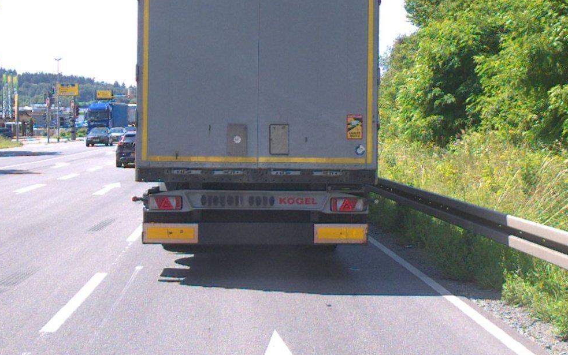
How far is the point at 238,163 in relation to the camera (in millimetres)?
9671

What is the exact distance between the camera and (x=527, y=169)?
57.3ft

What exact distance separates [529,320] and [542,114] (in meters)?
16.6

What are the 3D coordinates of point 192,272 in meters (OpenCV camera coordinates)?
(-1.01, 0.98, 10.21)

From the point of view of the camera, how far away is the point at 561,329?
24.5 ft

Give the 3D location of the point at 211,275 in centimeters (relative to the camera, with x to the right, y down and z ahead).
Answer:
(-78, 100, 1006)

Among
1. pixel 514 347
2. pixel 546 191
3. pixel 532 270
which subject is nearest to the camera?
pixel 514 347

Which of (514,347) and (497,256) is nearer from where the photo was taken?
(514,347)

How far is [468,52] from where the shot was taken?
28.7 metres

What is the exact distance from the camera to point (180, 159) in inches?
379

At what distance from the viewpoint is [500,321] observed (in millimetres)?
7884

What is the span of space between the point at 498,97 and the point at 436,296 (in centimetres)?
1534

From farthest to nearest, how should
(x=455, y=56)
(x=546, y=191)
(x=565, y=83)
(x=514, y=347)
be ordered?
(x=455, y=56) > (x=565, y=83) > (x=546, y=191) > (x=514, y=347)

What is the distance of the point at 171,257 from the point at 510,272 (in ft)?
14.5

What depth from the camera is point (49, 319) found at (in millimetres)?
7700

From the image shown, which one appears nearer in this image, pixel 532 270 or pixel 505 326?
pixel 505 326

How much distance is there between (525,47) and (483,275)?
11.8 m

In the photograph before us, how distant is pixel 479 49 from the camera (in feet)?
98.3

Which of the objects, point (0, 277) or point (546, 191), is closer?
point (0, 277)

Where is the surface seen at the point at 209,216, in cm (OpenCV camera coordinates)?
(-85, 41, 1060)

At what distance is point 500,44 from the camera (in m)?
26.2

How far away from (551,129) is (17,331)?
1656 centimetres

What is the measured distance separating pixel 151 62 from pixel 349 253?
4028mm
